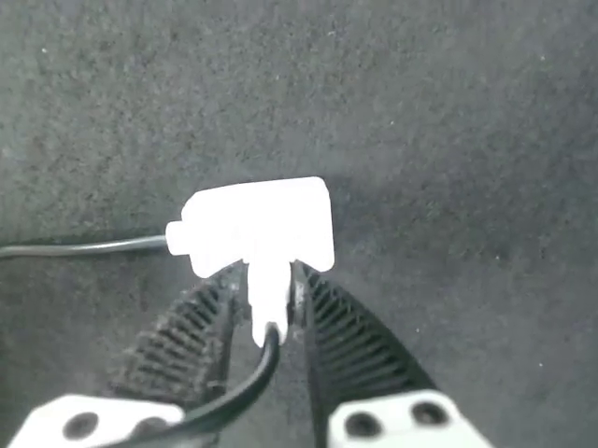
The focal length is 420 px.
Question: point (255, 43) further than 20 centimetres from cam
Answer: no

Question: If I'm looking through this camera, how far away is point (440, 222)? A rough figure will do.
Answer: approx. 15 centimetres

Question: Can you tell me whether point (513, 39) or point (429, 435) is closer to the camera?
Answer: point (429, 435)

